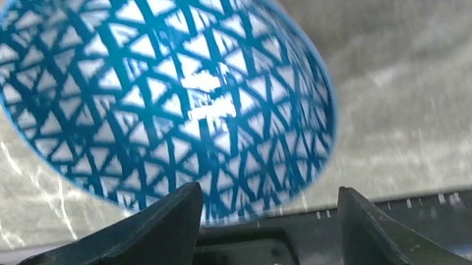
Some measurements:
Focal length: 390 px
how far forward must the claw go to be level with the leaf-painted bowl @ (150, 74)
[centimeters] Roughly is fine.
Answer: 5 centimetres.
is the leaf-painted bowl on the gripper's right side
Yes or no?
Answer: No.
